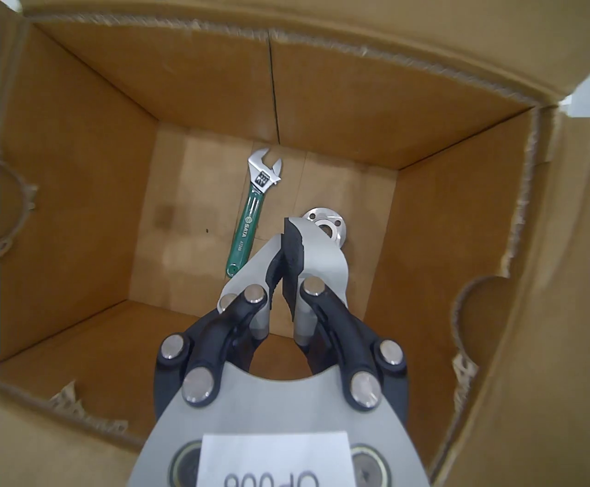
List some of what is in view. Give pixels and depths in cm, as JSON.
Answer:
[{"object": "cardboard box", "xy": [368, 92], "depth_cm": 13.0}, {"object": "green-handled wrench", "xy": [253, 210], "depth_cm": 25.4}, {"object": "metal flange", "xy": [322, 218], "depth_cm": 25.6}]

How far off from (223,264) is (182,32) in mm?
216

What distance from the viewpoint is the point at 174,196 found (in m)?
0.266

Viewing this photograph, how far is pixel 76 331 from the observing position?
0.190m

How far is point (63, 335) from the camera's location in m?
0.180

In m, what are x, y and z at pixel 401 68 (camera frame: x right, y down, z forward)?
(0.059, -0.084, 0.106)

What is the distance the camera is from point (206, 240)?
0.268m

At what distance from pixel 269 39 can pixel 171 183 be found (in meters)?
0.208

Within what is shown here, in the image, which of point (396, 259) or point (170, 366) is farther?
point (396, 259)

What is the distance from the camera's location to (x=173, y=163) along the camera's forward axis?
0.867 feet

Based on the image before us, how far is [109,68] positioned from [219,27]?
11.7 centimetres

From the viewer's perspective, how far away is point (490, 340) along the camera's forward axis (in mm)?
110

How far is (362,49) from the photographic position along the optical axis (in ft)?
0.335

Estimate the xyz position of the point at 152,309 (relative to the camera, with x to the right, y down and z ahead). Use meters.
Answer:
(-0.161, 0.092, 0.263)

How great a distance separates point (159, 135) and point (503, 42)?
0.312m

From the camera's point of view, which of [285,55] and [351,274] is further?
[351,274]

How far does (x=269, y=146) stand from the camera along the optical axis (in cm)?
26.5

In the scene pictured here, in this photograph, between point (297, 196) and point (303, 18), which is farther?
point (297, 196)
